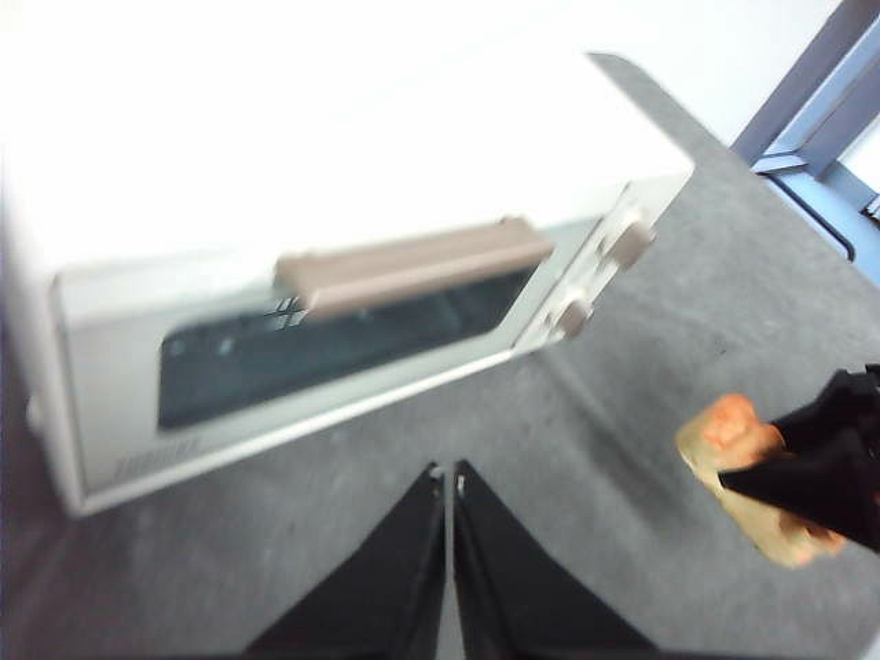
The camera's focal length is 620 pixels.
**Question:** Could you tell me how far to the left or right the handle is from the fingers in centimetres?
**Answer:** 1.6 left

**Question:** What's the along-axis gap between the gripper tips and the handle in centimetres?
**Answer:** 14.5

